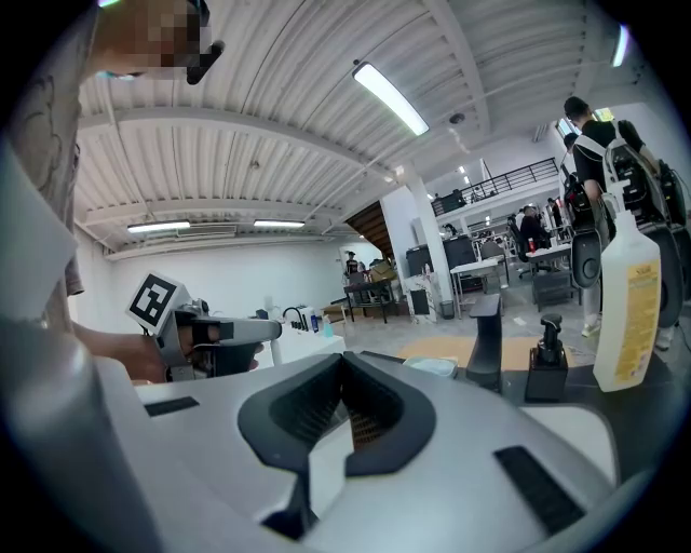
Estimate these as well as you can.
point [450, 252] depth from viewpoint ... 270cm
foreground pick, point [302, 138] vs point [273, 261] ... point [302, 138]
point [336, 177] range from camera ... 288cm
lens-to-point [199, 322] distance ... 14cm
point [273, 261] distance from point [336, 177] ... 279cm
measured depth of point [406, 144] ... 217cm
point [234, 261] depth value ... 368cm
